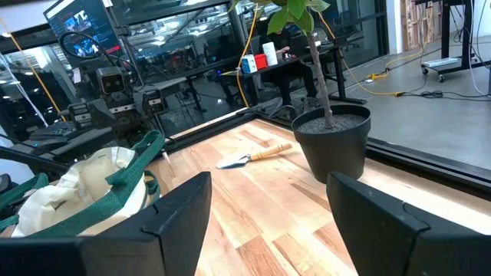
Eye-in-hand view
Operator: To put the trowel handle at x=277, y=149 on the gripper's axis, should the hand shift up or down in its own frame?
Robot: Down.
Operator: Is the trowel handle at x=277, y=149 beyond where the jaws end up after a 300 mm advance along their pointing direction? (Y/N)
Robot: Y.
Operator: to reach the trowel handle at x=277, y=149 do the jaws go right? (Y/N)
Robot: Y.
